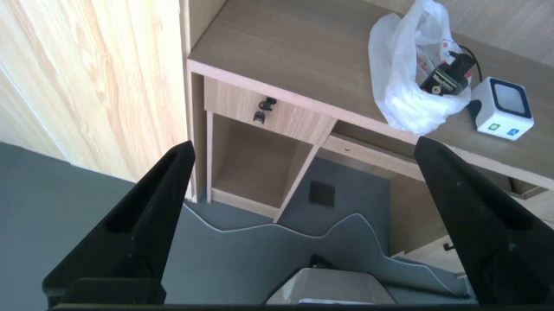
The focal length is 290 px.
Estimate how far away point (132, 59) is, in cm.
58.1
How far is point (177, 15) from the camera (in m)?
0.483
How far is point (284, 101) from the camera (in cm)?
58.0
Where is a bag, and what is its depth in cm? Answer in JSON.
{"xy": [412, 43], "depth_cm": 56.1}
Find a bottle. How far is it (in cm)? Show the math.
Position in the image: (445, 82)
Edges: (438, 66), (464, 88)
Apparent span = √((464 - 438)² + (88 - 66)²) = 34 px
Physical span ≈ 6.5 cm
Distance = focal length × physical span / apparent span = 290 × 6.5 / 34 = 55.4 cm
